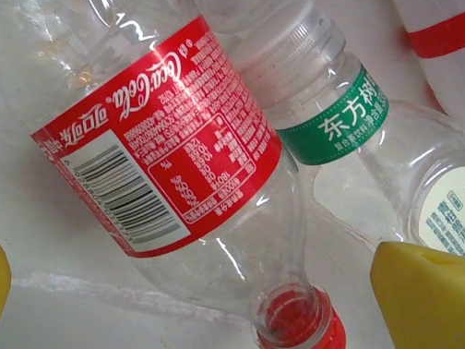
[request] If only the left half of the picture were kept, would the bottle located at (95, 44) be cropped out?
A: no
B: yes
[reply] A
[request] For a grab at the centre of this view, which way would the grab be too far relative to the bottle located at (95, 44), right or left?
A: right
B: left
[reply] A
